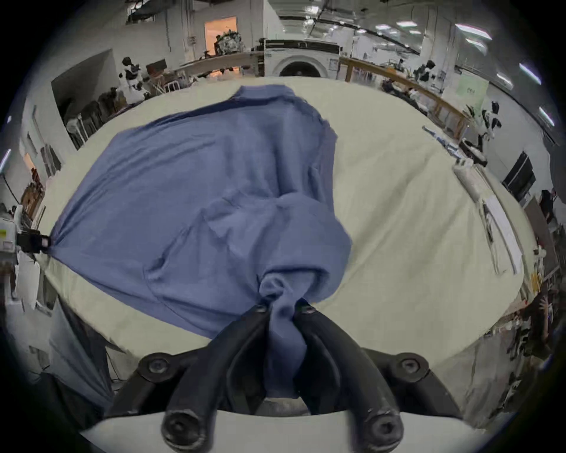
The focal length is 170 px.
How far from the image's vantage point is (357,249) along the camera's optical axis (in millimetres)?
154

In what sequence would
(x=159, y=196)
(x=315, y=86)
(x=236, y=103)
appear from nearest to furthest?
(x=159, y=196)
(x=236, y=103)
(x=315, y=86)

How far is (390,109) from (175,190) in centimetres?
72.4

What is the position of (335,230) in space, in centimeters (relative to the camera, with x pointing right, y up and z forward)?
(6.0, -0.5, 18.6)

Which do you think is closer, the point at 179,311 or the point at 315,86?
the point at 179,311

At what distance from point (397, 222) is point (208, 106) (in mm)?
450

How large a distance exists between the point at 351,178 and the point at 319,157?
0.174ft

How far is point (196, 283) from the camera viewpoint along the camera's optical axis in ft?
0.58

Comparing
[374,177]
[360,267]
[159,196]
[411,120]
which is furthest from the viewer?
[411,120]

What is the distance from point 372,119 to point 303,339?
48.8cm

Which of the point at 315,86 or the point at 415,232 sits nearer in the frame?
the point at 415,232

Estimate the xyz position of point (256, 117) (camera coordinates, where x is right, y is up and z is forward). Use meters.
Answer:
(-0.054, 0.220, 0.290)

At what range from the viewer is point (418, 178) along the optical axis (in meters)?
0.21

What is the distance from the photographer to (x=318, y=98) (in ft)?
1.32

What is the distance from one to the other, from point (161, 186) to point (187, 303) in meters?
0.21

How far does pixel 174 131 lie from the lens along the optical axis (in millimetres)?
286

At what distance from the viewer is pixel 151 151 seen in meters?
0.25

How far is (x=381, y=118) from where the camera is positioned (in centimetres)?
35.9

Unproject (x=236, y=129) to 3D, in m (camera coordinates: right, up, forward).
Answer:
(-0.087, 0.182, 0.271)

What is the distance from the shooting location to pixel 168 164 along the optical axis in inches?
8.94

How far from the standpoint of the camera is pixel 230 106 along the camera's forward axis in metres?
0.31

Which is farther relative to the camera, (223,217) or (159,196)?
(159,196)

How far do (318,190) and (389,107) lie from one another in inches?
25.16
